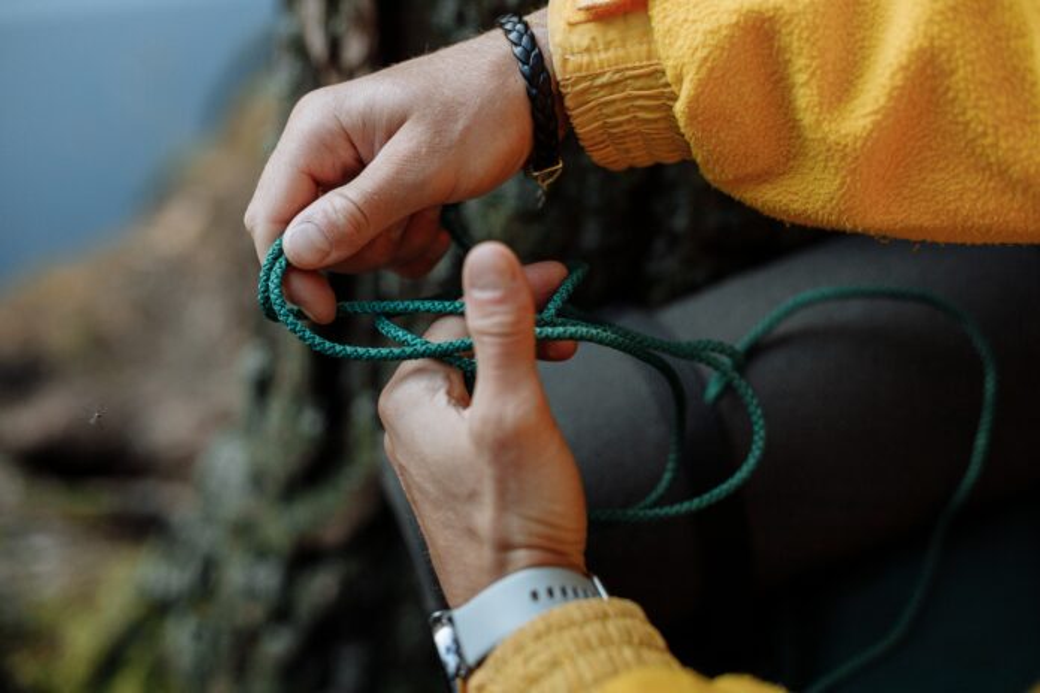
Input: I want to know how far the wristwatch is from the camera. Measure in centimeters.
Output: 49.3
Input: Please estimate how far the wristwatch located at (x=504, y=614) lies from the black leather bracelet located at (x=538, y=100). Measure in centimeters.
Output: 20.7
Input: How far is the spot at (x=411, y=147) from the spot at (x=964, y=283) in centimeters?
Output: 26.2
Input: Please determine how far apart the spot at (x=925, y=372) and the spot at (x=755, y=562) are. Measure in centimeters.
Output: 11.4
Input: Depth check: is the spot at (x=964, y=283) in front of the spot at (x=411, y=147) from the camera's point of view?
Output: no
